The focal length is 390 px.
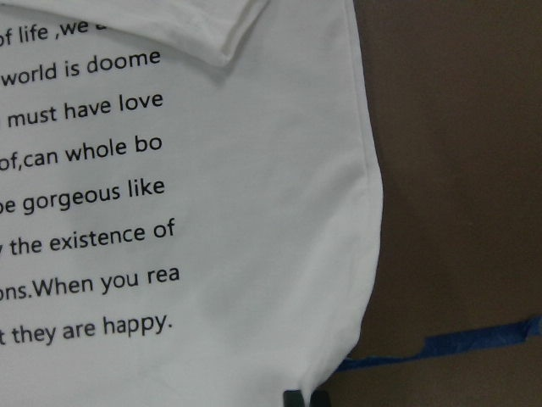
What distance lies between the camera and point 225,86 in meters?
0.202

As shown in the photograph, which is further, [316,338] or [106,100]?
[106,100]

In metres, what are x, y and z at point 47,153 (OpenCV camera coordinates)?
(-0.118, -0.026, 0.204)

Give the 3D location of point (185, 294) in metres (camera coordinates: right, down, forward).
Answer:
(-0.044, 0.046, 0.197)

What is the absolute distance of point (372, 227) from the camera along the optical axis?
0.191m

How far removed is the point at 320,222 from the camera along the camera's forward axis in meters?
0.195

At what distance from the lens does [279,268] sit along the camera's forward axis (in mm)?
195

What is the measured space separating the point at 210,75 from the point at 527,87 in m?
0.159

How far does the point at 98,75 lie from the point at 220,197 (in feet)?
0.301

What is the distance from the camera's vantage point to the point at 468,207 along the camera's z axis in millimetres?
193

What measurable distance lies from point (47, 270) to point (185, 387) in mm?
92

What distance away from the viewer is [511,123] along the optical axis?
19.4cm

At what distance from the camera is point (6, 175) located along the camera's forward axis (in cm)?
20.5

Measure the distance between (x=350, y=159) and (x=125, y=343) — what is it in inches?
5.73

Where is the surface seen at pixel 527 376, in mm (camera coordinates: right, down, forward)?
(123, 84, 187)

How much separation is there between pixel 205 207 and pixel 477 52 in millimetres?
158

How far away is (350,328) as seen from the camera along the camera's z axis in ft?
0.547

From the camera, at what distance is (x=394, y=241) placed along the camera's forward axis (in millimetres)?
194

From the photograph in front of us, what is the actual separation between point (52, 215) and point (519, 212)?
235 millimetres
